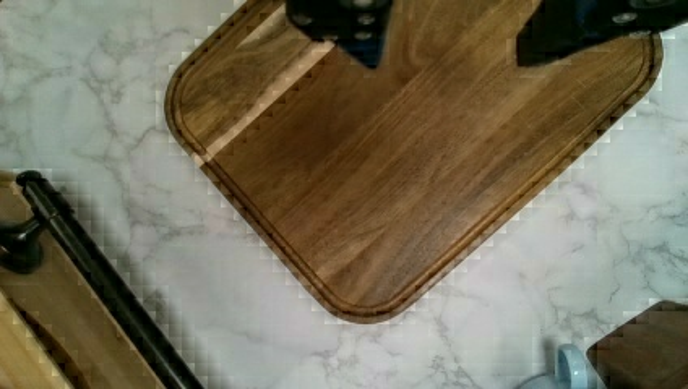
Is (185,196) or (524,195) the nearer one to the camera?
(524,195)

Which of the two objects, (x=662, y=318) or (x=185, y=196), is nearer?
(x=662, y=318)

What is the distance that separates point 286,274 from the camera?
0.466 meters

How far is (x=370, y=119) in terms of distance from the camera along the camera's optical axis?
45.8 centimetres

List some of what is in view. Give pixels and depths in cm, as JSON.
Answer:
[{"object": "cutting board", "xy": [406, 162], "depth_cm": 45.2}]

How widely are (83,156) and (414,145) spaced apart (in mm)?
323

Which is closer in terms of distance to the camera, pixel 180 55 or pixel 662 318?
pixel 662 318

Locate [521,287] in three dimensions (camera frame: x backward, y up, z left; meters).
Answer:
(-0.449, -0.088, -0.152)

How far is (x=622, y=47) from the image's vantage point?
0.449 metres

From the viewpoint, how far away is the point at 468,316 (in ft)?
1.478

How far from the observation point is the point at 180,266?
47.6 centimetres

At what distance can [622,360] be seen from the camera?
1.311 ft

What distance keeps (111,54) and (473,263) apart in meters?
0.407

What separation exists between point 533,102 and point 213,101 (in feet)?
0.969

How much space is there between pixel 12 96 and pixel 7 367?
11.47 inches

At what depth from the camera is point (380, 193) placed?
0.451 metres

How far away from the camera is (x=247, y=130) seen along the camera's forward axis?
1.541 ft

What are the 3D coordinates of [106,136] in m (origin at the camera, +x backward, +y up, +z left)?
(-0.493, 0.051, 0.241)
